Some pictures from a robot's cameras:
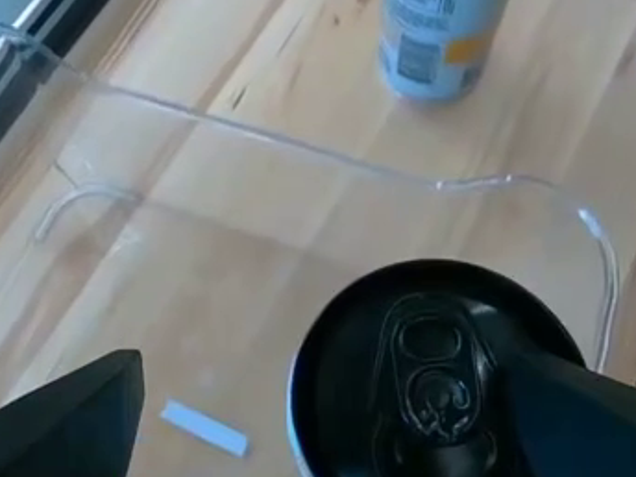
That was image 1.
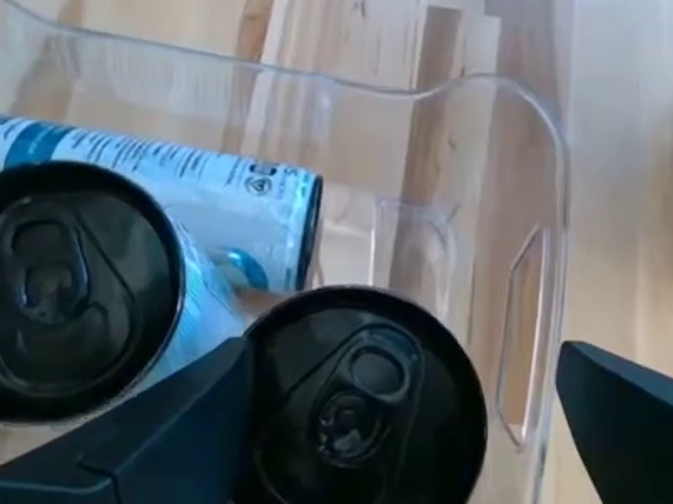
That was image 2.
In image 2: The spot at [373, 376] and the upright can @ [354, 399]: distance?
0.6 cm
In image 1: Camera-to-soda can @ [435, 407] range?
10.6 cm
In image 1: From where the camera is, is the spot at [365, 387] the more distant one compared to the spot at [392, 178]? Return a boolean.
false
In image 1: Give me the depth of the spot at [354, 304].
11.4 cm
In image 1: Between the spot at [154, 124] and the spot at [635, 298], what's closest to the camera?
the spot at [635, 298]
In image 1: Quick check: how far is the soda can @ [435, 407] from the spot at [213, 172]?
22.4 cm
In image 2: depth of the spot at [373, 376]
10.9 cm
